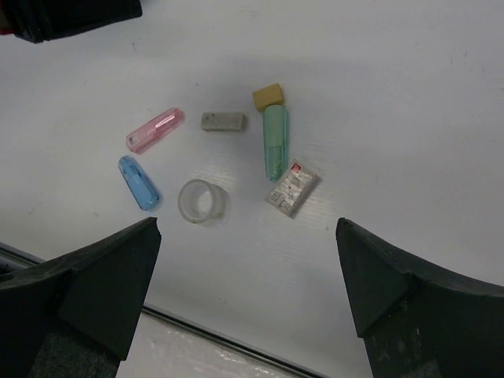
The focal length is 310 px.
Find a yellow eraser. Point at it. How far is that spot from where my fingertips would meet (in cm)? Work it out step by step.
Where the fingertips would meet: pixel (246, 226), depth ≈ 14.9 cm
Yellow eraser: pixel (268, 96), depth ≈ 34.9 cm
Ahead = object depth - fingertip depth = 34.9 - 14.9 = 20.0 cm
Right of the fingertips ≈ 1.7 cm
Down from the fingertips ≈ -12.1 cm
Total distance = √(ahead² + right² + down²) = √(20.0² + 1.7² + (-12.1)²) = 23.4 cm
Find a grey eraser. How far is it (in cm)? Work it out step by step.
Location: (221, 121)
Edges: (201, 121), (246, 121)
Apparent size = 246 - 201 = 45 px
Real size ≈ 5.6 cm
Depth = focal length × real size / apparent size = 310 × 5.6 / 45 = 38.6 cm
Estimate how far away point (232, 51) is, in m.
0.390
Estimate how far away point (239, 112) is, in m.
0.362
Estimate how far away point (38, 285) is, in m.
0.071
